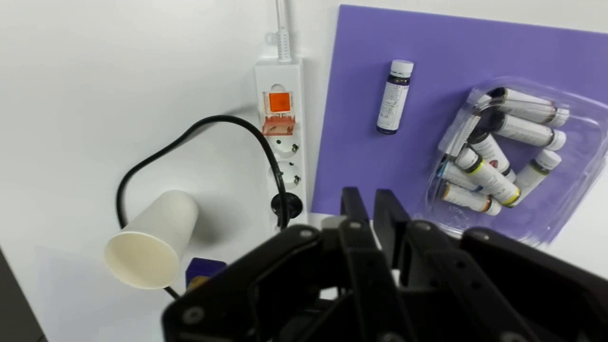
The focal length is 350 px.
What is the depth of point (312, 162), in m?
0.444
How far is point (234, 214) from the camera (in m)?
0.492
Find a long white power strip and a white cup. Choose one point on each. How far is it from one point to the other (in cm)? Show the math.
Long white power strip: pixel (279, 82), depth ~ 35.7 cm
White cup: pixel (146, 248), depth ~ 41.8 cm
Gap across the image ~ 24.6 cm
Depth gap = 41.8 - 35.7 = 6.1 cm
Total distance = sqrt(gap across the image**2 + depth gap**2) = sqrt(24.6**2 + 6.1**2) = 25.3 cm
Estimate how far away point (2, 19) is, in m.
0.380
